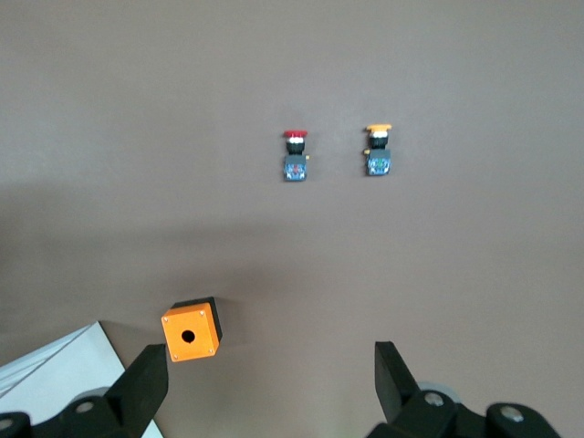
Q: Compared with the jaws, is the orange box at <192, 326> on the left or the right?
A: Left, judging by the image.
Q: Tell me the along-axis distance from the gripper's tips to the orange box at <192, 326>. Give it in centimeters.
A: Roughly 37.5 centimeters.
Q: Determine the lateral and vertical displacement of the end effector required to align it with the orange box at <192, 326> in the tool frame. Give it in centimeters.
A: Shift 14.6 centimeters left and 15.1 centimeters down.
